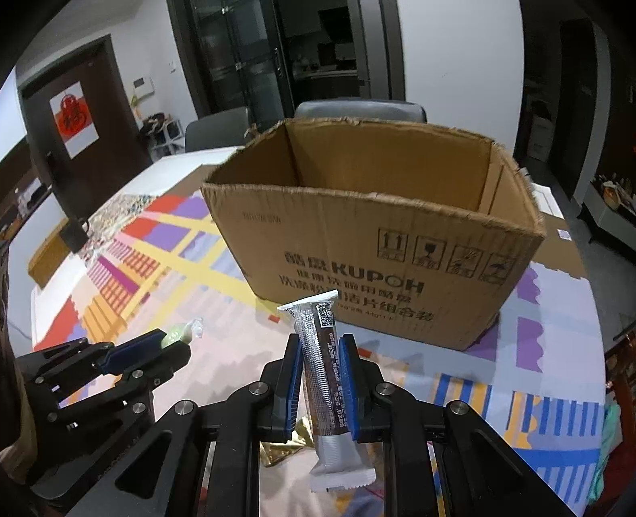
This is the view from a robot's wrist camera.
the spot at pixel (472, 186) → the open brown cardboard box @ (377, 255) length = 6.3 inches
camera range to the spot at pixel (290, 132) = 10.2 inches
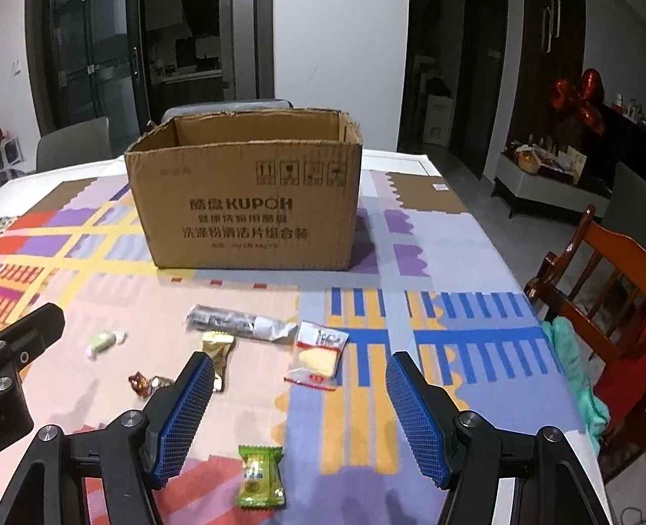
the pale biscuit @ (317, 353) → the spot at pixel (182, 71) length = 154.3 inches
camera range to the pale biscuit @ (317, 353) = 10.0 inches
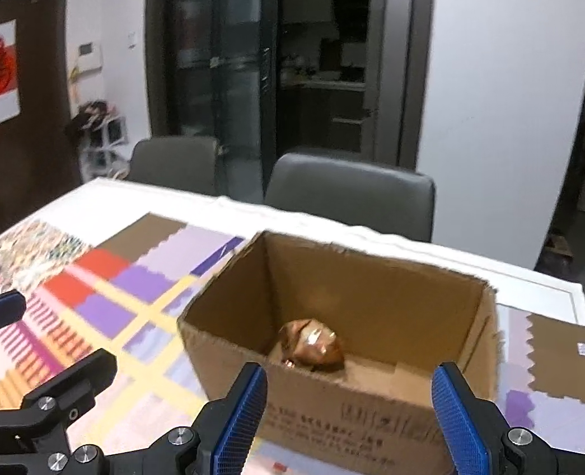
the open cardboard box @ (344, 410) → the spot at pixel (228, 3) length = 73.4 inches
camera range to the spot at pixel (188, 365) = 15.4 inches
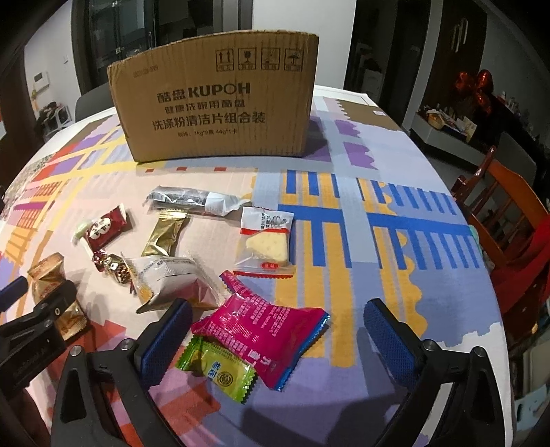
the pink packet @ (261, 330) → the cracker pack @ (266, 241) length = 2.9 inches
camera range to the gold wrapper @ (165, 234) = 6.2 inches
